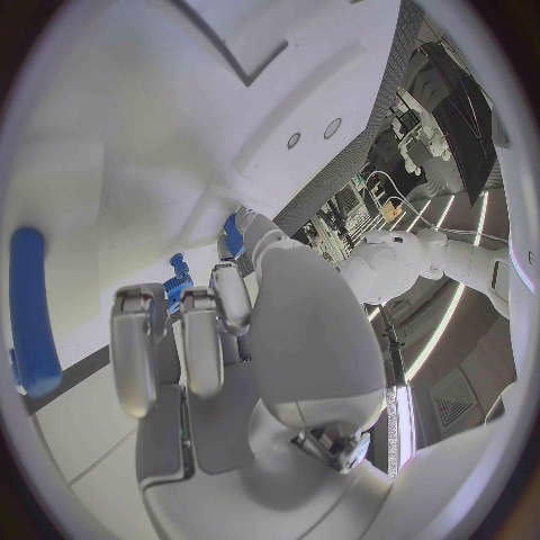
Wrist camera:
(1) Please estimate how far the spot at pixel (203, 260) lies from the spot at pixel (181, 230). (in centimetres) Format: JSON
Solution: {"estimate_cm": 8.1}
(2) Of the spot at pixel (317, 183) and the spot at pixel (174, 199), is the latter farther from the camera? Format: JSON
Solution: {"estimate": false}
(3) Could you estimate how far the spot at pixel (181, 230) is from the camera (centimetres)? Format: JSON
Solution: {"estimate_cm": 10.6}
(4) Estimate the camera's range to the spot at pixel (311, 133). (in centimetres) Format: JSON
Solution: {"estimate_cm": 10.4}
